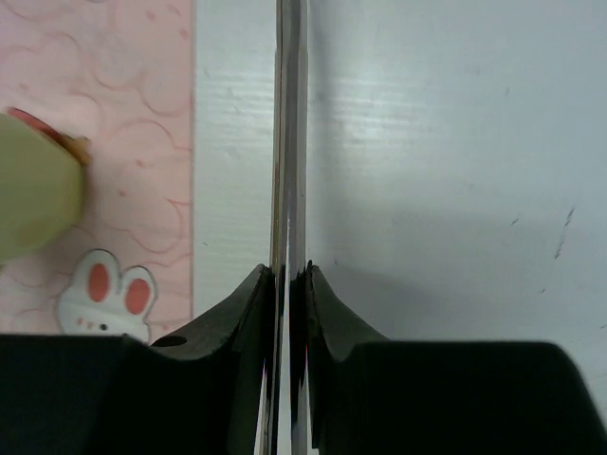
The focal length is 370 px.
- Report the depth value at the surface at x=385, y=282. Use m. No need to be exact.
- Maybe 0.19m.
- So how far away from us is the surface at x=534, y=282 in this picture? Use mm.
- I'd say 178mm.
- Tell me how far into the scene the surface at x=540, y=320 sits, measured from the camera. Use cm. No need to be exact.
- That's 18cm.
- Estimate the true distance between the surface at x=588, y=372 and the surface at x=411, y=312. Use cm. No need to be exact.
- They're about 9cm apart.
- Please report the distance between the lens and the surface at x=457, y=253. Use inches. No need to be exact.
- About 7in from the camera.
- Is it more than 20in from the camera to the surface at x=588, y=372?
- nope
